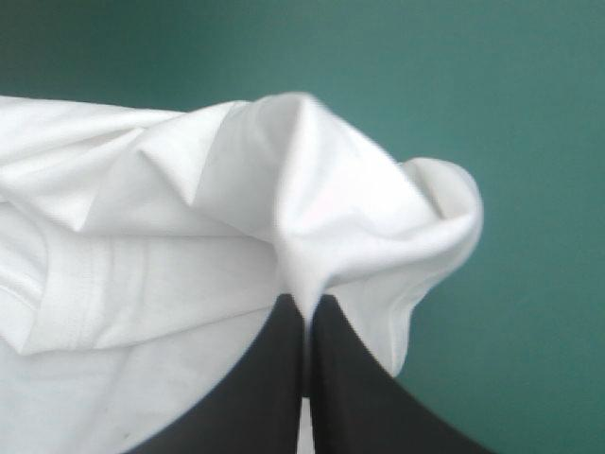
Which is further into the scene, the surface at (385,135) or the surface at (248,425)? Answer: the surface at (385,135)
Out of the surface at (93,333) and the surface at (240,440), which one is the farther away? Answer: the surface at (93,333)
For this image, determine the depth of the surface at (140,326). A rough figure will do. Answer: 21 centimetres
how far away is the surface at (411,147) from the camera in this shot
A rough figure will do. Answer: 22 centimetres
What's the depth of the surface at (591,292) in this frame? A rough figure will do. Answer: 21 centimetres
